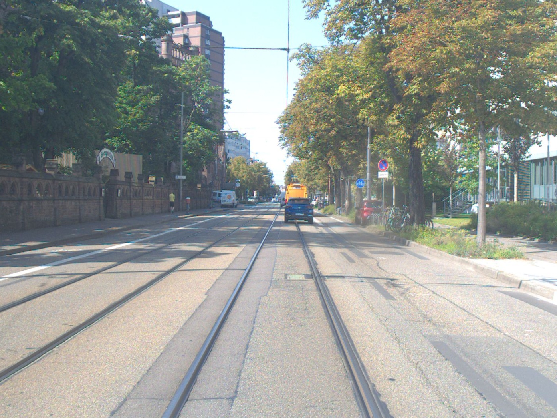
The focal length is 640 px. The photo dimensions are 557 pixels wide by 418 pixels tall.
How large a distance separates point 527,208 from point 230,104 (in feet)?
153

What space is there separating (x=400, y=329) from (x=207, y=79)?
65078 millimetres

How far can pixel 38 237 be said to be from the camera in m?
23.8

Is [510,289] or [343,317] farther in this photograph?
[510,289]

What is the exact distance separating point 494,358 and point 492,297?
15.3 ft

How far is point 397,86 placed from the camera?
2469cm

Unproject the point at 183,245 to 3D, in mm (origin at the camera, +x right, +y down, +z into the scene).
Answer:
(-3084, 1128, 21029)

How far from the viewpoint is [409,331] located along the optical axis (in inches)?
304

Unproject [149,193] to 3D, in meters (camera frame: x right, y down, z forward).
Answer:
(-9.74, -1.12, 49.22)

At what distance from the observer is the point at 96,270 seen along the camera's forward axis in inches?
542

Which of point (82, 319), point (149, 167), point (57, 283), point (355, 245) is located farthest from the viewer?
point (149, 167)

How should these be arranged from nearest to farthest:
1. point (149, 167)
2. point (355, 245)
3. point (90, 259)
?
point (90, 259) → point (355, 245) → point (149, 167)

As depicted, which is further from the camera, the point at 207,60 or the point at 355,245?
the point at 207,60

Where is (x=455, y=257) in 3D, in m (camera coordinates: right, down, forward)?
(4.91, 1.28, 17.72)

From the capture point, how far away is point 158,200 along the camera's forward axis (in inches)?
2056

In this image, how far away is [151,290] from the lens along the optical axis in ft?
35.6

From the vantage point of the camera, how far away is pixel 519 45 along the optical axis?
18056 mm

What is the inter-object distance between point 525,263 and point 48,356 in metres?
12.6

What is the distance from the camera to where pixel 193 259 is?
16.7 metres

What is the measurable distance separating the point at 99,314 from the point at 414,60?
14129 mm

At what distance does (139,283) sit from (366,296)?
13.5ft

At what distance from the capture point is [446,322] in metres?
8.47
